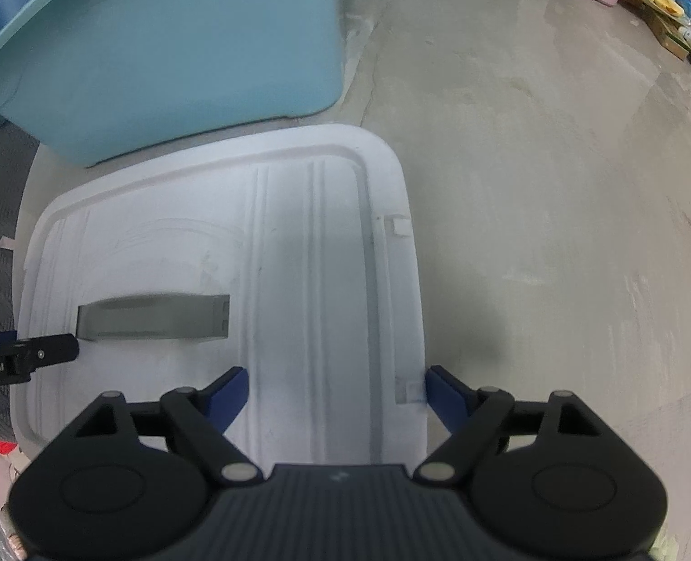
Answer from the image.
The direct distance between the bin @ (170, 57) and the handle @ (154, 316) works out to 16.7 centimetres.
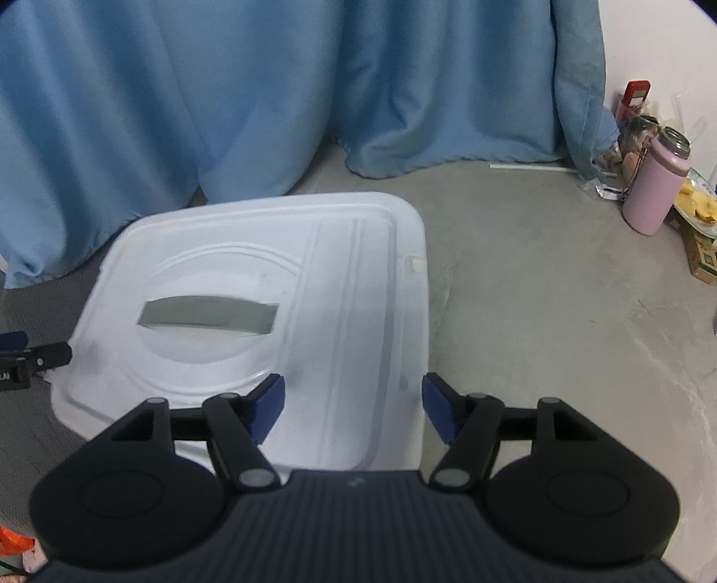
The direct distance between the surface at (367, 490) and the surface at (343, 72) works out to 57.7 centimetres.
